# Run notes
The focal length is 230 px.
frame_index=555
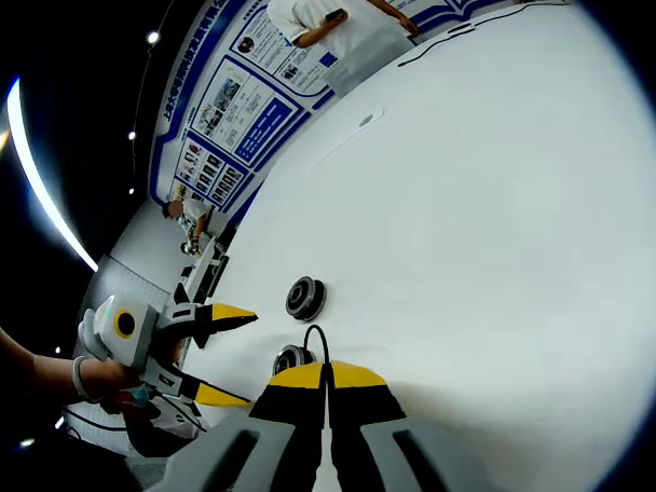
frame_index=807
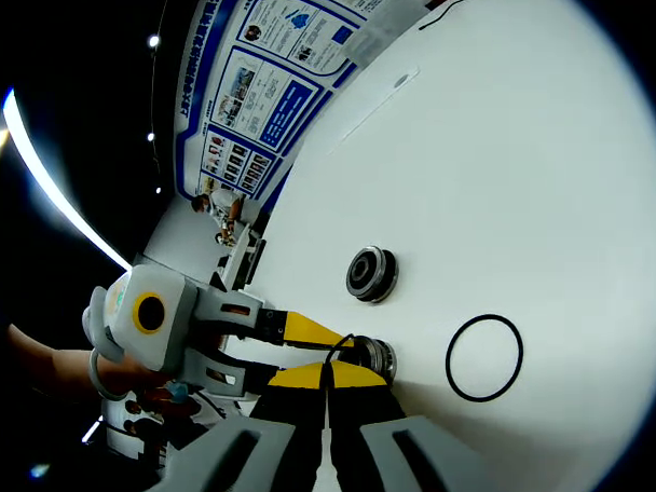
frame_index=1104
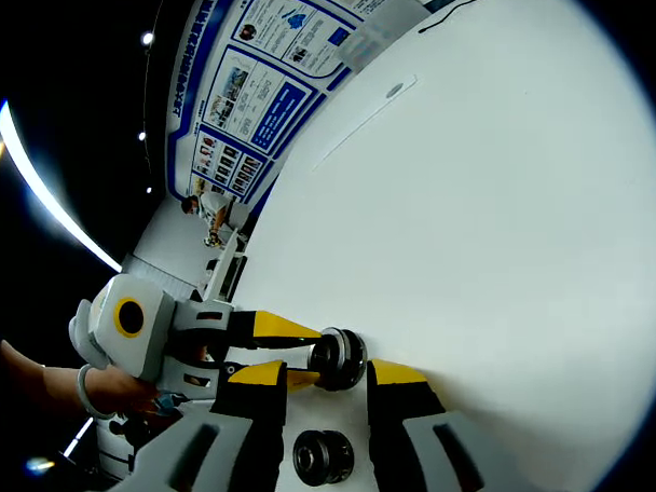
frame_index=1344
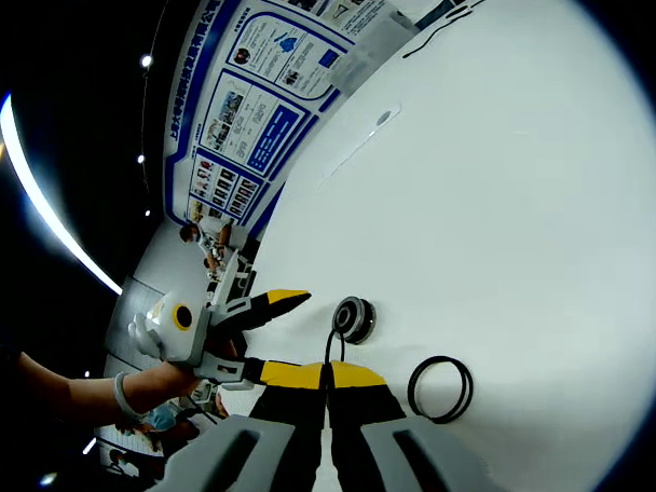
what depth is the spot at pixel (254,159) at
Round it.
264 cm.
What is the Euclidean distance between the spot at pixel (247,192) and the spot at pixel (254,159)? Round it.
66 cm.
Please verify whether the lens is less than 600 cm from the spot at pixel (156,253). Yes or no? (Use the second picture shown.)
Yes.
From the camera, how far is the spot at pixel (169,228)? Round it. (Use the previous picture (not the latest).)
386 cm.
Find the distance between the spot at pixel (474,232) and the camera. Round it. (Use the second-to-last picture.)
11 cm.
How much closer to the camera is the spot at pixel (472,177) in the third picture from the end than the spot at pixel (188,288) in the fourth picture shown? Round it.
372 cm.
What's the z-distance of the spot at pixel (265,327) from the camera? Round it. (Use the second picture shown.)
14 cm.
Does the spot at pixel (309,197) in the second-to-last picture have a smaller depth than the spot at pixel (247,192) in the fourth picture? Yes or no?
Yes.
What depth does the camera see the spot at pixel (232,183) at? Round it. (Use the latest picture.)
304 cm.
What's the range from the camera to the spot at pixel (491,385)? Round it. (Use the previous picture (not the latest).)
6 cm.
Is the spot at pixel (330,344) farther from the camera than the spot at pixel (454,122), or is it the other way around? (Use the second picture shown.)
The spot at pixel (454,122).
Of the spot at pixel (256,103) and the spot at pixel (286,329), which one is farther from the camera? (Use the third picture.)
The spot at pixel (256,103).
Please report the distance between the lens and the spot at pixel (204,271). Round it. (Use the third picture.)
401 cm.
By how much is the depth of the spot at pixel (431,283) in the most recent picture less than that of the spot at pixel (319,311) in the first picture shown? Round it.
5 cm.
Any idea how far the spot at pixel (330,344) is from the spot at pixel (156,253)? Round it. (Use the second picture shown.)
500 cm.
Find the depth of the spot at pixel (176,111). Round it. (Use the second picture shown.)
222 cm.
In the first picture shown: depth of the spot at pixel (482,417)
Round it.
7 cm.
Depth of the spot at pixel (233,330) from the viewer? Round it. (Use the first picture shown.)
36 cm.
